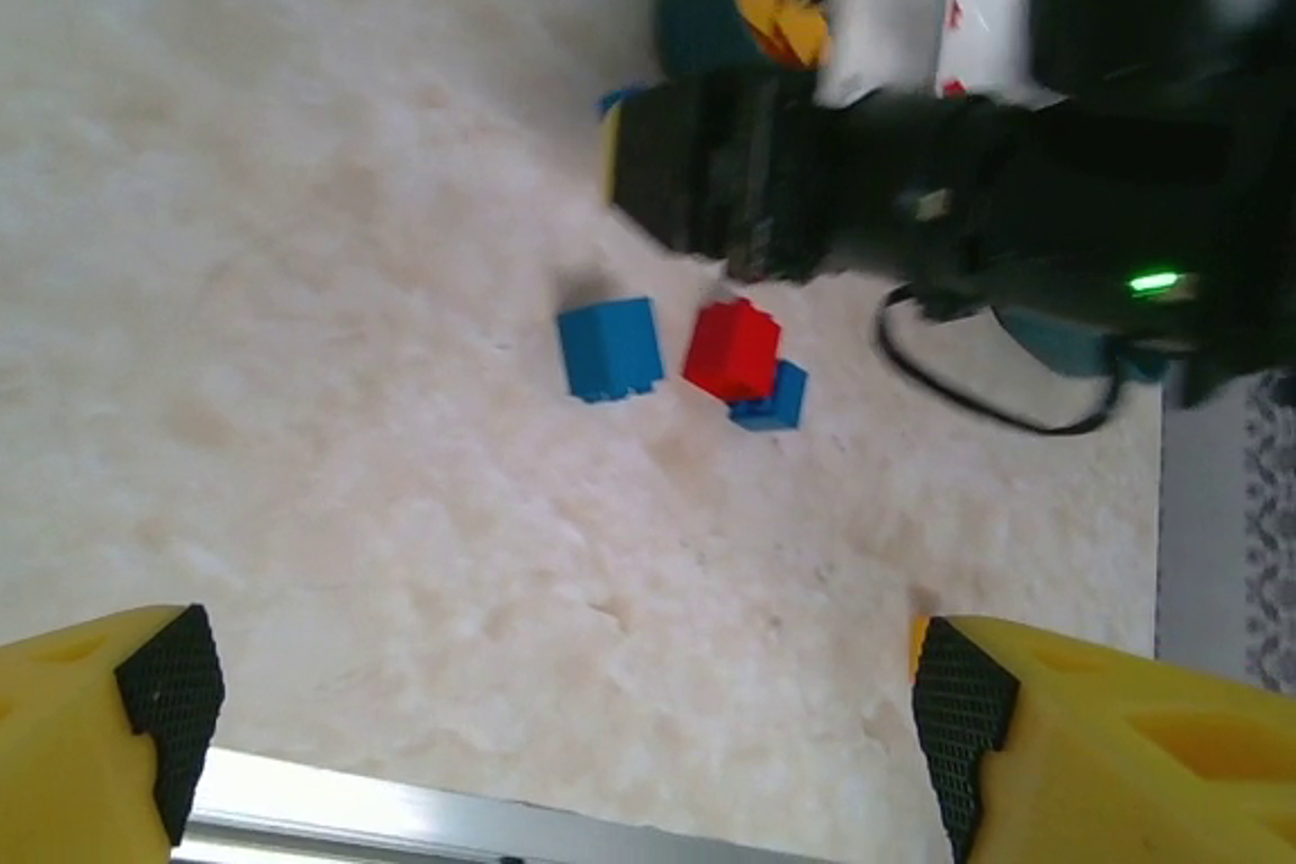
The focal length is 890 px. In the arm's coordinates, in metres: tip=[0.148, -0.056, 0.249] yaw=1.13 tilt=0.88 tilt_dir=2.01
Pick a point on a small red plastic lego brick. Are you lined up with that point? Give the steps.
Small red plastic lego brick: pixel (734, 340)
Going straight down, the gripper lands at: (111, 542)
Error right in the image ≈ 0.260 m
Error up in the image ≈ 0.089 m
Image right, in the arm's axes = (cos(yaw), sin(yaw)) = (cos(1.13), sin(1.13)) = (0.427, 0.904)
Image up, in the arm's axes = (-sin(yaw), cos(yaw)) = (-0.904, 0.427)
Move = error right × image right + error up × image up = 0.260 × (0.427, 0.904) + 0.089 × (-0.904, 0.427) = (0.031, 0.273) m
Goal = tip + move = (0.148, -0.056) + (0.031, 0.273) = (0.179, 0.217) m
Distance to move = √(0.031² + 0.273²) = 0.275 m
Lined up (within 0.02 m)? 0.275 ≥ 0.02, so no
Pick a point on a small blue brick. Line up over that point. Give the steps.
Small blue brick: pixel (763, 415)
Going straight down, the gripper lands at: (111, 542)
Error right in the image ≈ 0.287 m
Error up in the image ≈ 0.055 m
Image right, in the arm's axes = (cos(yaw), sin(yaw)) = (cos(1.13), sin(1.13)) = (0.427, 0.904)
Image up, in the arm's axes = (-sin(yaw), cos(yaw)) = (-0.904, 0.427)
Move = error right × image right + error up × image up = 0.287 × (0.427, 0.904) + 0.055 × (-0.904, 0.427) = (0.073, 0.283) m
Goal = tip + move = (0.148, -0.056) + (0.073, 0.283) = (0.221, 0.227) m
Distance to move = √(0.073² + 0.283²) = 0.292 m
Lined up before the move (within 0.02 m)? 0.292 ≥ 0.02, so no
